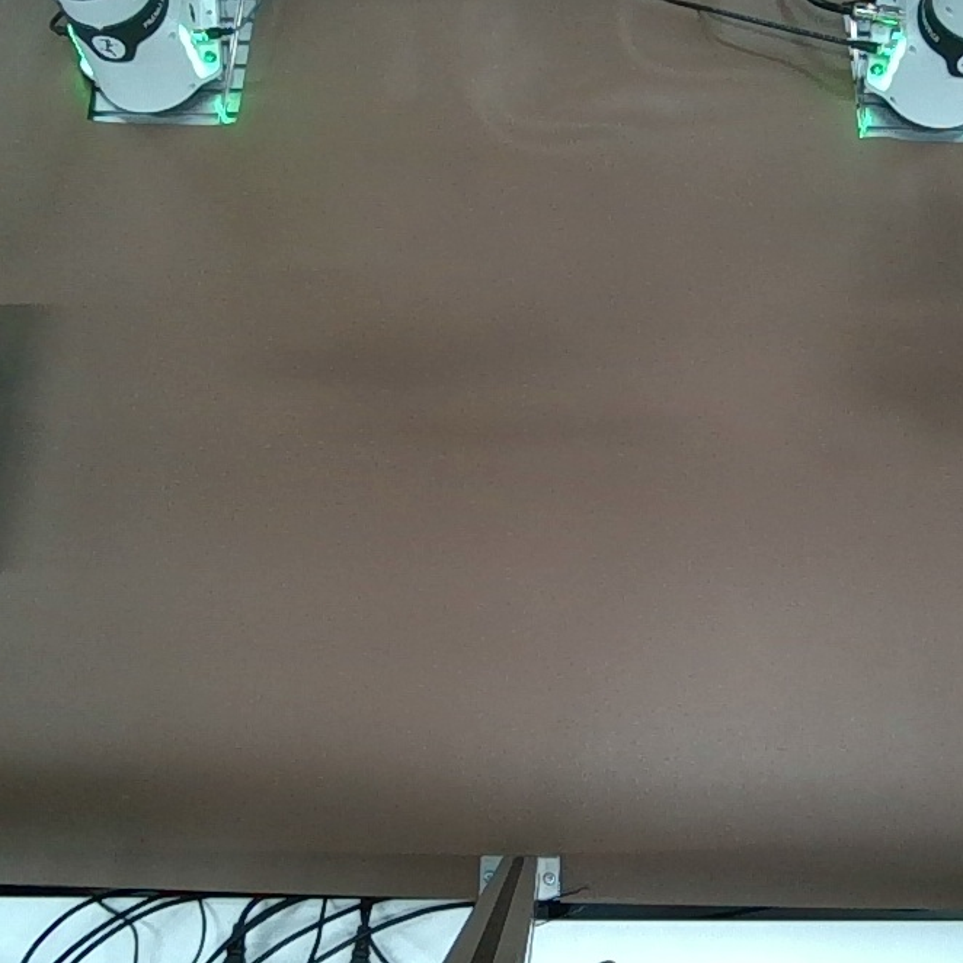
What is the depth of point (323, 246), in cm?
119.0
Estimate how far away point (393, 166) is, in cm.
122.8
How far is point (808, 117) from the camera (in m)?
1.245
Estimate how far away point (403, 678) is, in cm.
102.3
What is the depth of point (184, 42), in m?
1.209
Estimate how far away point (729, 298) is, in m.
1.167
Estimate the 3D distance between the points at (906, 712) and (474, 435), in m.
0.562
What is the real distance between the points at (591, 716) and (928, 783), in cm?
35.6
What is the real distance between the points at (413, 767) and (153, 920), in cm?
29.4
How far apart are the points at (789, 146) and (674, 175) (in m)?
0.158
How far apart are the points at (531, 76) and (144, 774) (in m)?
0.965
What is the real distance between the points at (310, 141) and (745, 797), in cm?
95.3
